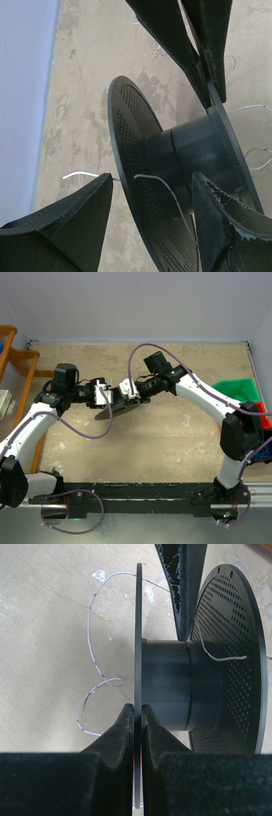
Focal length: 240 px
Ignoring left-right and up-down, how far ahead of the fingers along the approach axis is the black spool located at (187, 142)? Use inches. Reply in plain English.
Answer: Only counting the approach direction, the black spool located at (187, 142) is forward of the fingertip plane by 2 inches.
You're trying to reach the black spool located at (187, 142). Move left or right? Reply in plain English.
Answer: Aligning the TCP with the black spool located at (187, 142) requires a shift to the right.
